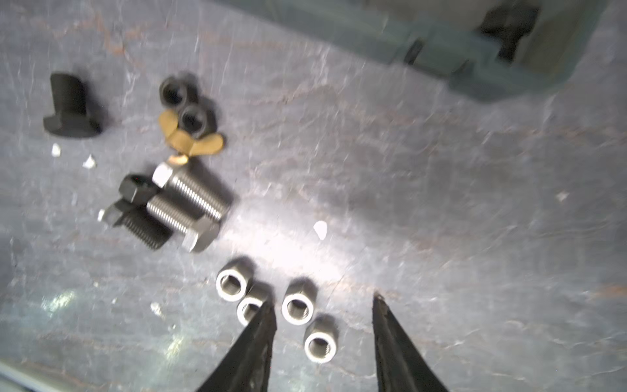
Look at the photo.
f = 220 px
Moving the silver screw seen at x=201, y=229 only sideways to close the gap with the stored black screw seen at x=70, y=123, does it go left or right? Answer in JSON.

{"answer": "left"}

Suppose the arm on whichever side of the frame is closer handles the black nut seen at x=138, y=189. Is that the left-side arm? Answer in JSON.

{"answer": "yes"}

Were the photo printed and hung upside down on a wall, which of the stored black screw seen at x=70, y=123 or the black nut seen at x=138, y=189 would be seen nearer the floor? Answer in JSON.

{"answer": "the stored black screw"}

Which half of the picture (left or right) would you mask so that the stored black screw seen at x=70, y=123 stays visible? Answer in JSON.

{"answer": "right"}

